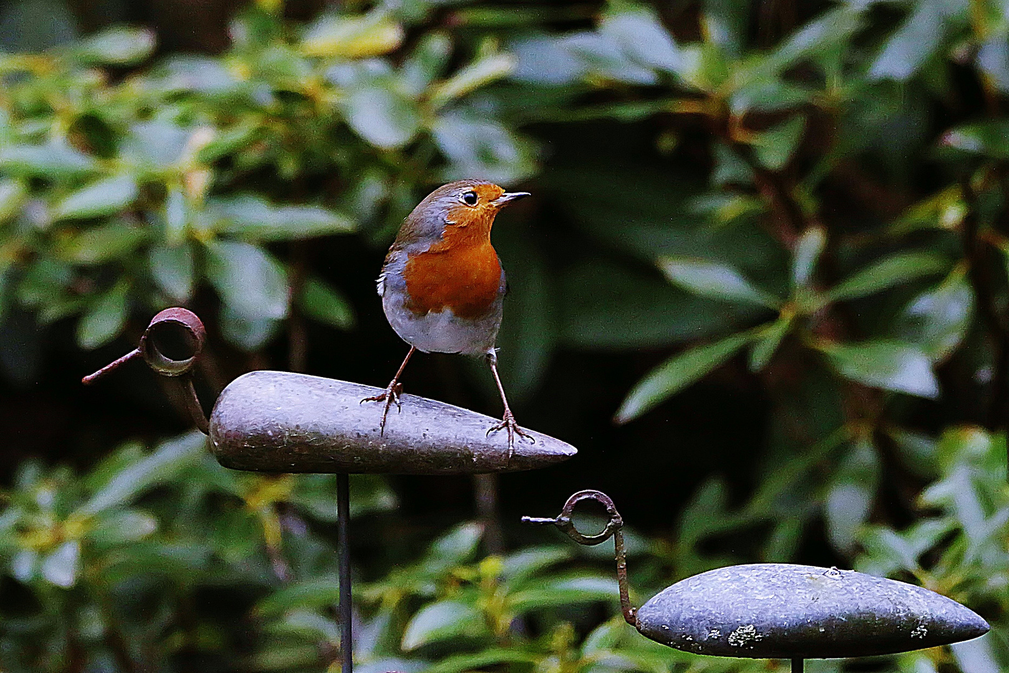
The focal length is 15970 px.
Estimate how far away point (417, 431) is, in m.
8.561
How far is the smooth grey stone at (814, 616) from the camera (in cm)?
850.8
